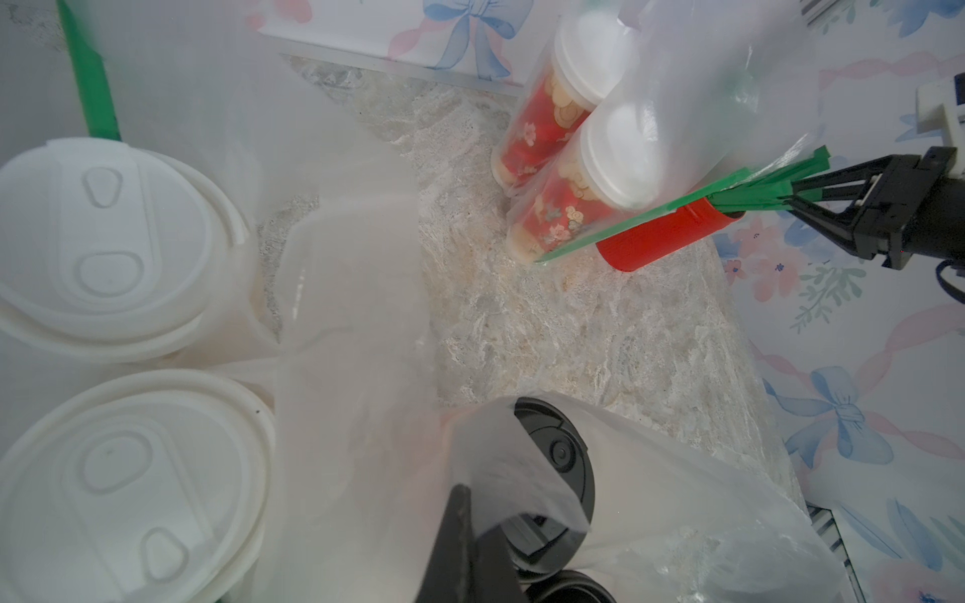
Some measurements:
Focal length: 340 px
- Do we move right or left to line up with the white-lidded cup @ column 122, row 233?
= left
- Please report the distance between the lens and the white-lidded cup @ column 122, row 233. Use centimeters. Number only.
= 13.6
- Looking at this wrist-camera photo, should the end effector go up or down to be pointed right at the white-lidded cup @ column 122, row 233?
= up
